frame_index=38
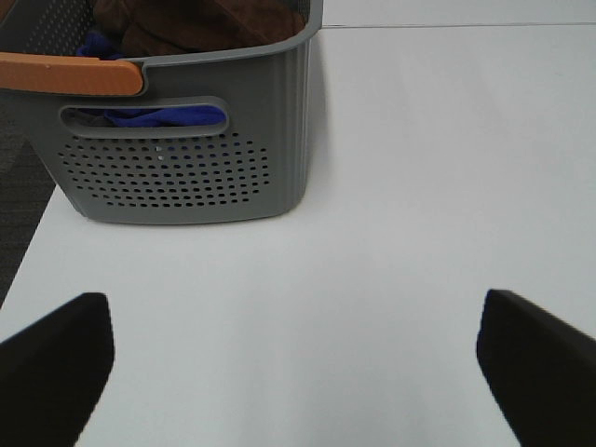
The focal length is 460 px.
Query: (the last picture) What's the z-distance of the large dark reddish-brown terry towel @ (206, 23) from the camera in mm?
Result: 474
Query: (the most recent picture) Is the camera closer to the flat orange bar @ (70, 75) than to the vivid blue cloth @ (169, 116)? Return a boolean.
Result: true
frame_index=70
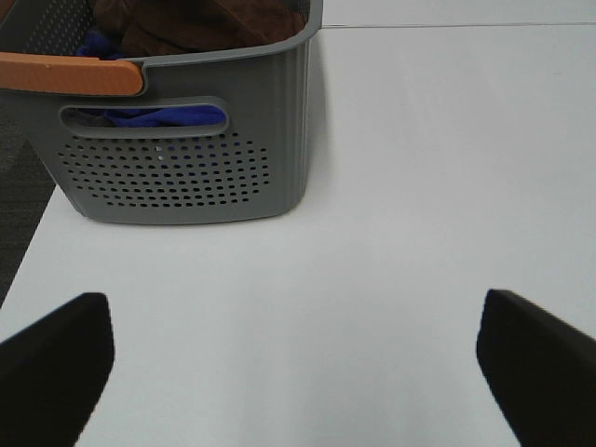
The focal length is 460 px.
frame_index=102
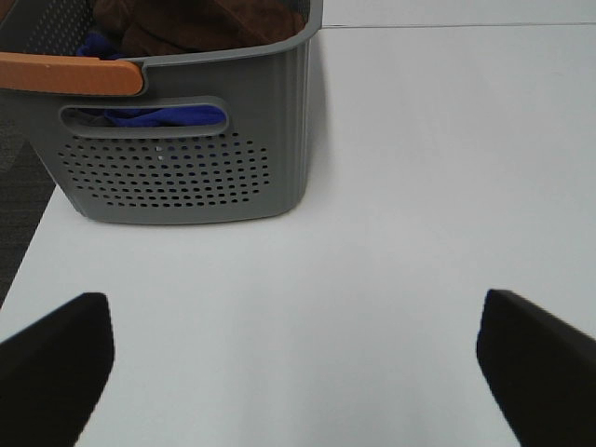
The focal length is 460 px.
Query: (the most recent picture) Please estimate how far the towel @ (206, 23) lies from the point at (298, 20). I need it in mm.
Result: 125
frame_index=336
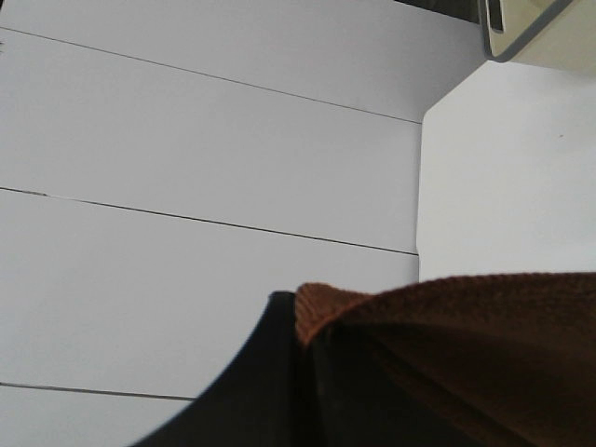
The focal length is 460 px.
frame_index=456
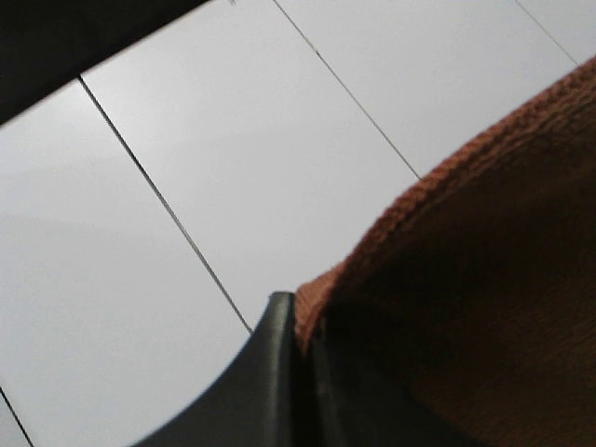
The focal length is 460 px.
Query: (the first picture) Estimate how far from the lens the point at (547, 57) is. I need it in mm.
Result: 623
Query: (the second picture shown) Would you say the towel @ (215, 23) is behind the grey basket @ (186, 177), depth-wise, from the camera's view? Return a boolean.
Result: true
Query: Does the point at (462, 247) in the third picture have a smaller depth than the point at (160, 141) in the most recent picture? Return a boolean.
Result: true
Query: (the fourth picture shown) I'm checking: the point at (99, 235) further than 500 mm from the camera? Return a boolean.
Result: true
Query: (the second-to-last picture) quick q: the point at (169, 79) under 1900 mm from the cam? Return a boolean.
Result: true
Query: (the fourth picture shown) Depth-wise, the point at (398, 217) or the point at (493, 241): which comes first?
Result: point at (493, 241)
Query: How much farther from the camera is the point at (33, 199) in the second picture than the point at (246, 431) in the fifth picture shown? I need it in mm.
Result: 1380
